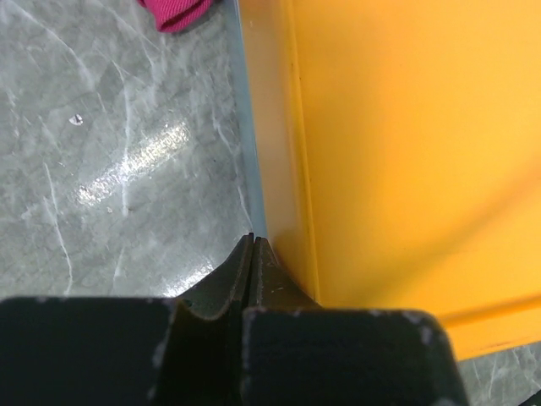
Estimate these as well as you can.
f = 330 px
(1) Compare point column 107, row 61 with point column 383, row 324: which one is closer to the camera?
Solution: Point column 383, row 324
(2) Find the distance between point column 107, row 61 and point column 54, row 264.
Solution: Around 14 cm
(3) Of point column 73, row 30 and point column 164, row 272, which sits deeper in the scene?
Solution: Point column 164, row 272
